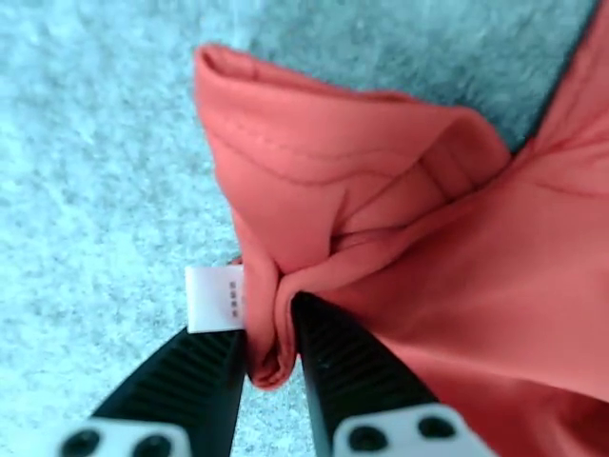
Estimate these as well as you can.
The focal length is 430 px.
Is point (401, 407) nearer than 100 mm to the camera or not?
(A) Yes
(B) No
(A)

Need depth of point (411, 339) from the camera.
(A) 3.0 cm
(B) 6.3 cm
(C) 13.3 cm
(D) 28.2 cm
(C)

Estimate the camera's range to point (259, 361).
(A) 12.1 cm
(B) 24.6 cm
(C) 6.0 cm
(A)

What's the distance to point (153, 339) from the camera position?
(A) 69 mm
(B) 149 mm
(B)

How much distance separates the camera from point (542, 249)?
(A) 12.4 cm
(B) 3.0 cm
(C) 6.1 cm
(A)

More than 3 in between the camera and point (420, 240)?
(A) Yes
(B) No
(A)

